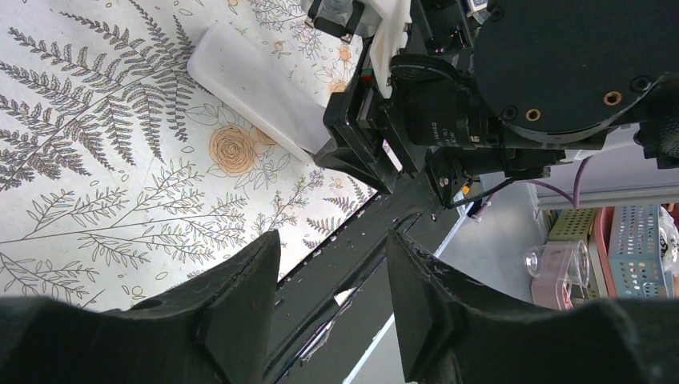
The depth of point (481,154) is 0.488 meters.
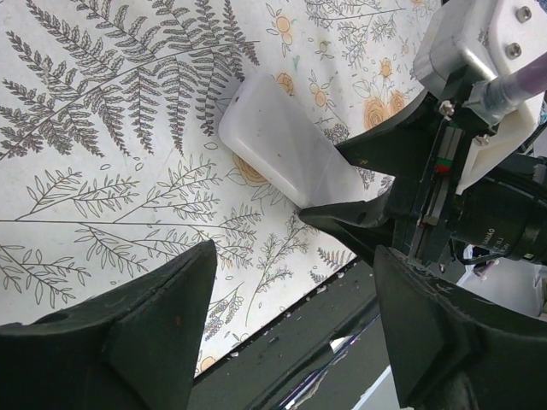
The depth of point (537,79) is 0.109 meters.
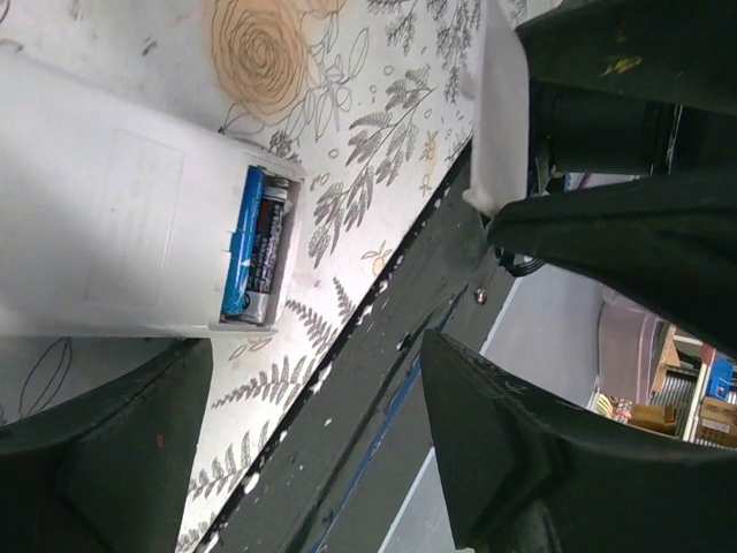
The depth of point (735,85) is 0.139 meters.
